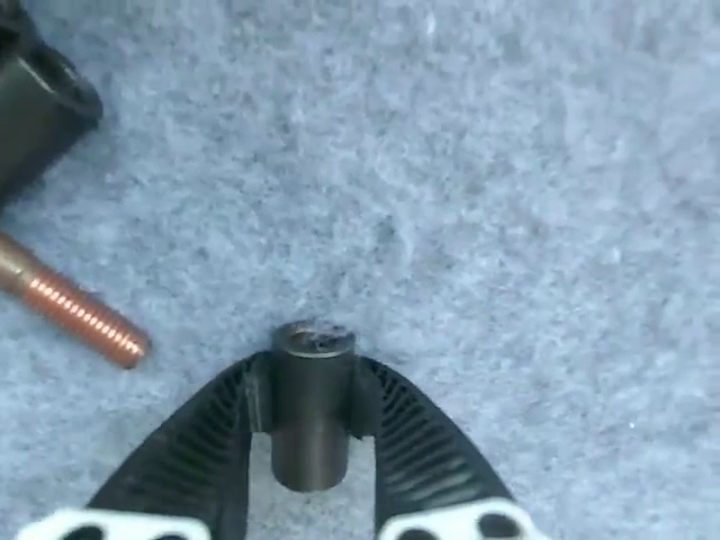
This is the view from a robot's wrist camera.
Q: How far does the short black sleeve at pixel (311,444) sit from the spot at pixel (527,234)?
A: 2.8 in
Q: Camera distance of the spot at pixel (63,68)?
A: 3.8 in
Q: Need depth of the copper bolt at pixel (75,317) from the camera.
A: 4.4 in
